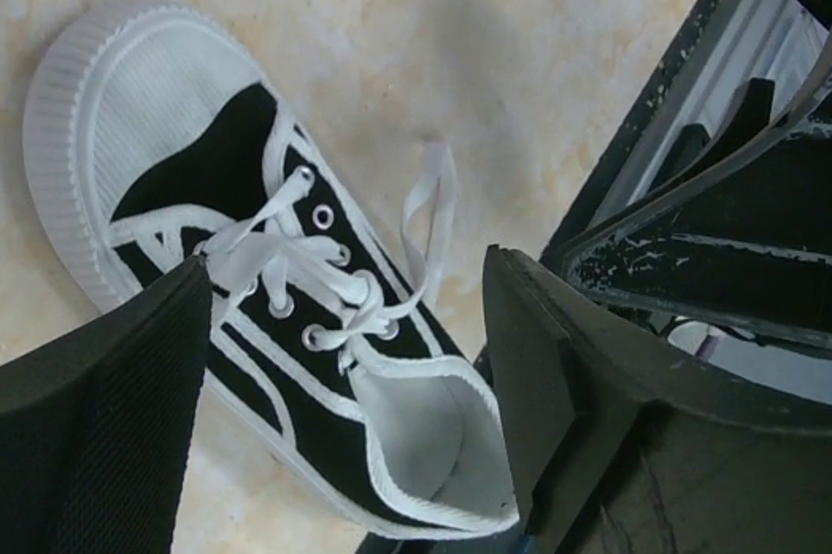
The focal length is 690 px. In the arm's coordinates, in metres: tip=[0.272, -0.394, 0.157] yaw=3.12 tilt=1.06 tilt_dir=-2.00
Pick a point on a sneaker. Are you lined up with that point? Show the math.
Sneaker: pixel (178, 170)
Spot straight below the gripper: (147, 247)
Gap right in the image ≈ -0.005 m, after correcting for the viewing angle (in raw pixels, the point is right of the landing spot)
Gap up in the image ≈ 0.027 m
Image right, in the arm's axes = (cos(yaw), sin(yaw)) = (cos(3.12), sin(3.12)) = (-1.000, 0.022)
Image up, in the arm's axes = (-sin(yaw), cos(yaw)) = (-0.022, -1.000)
Move = gap right × image right + gap up × image up = -0.005 × (-1.000, 0.022) + 0.027 × (-0.022, -1.000) = (0.004, -0.027) m
Target = tip + move = (0.272, -0.394) + (0.004, -0.027) = (0.276, -0.421) m
Distance to move = √(0.004² + (-0.027)²) = 0.027 m
Lined up (within 0.02 m)? 0.027 ≥ 0.02, so no
